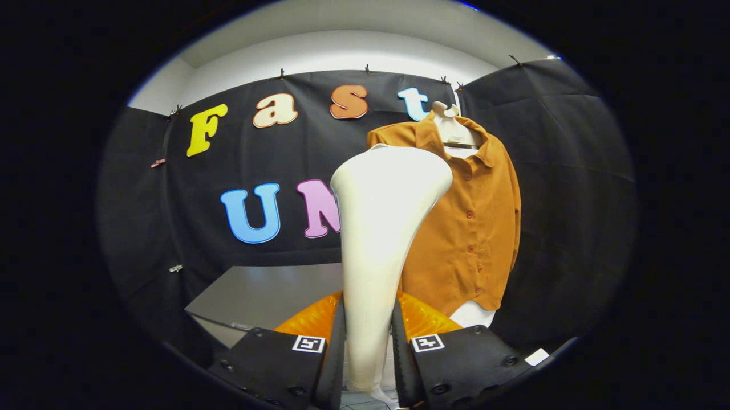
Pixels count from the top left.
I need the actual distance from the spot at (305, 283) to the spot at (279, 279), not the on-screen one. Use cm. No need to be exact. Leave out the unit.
9

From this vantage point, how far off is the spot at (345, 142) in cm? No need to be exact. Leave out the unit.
87

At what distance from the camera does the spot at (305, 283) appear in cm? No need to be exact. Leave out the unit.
43

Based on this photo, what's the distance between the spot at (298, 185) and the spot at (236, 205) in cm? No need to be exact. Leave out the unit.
35

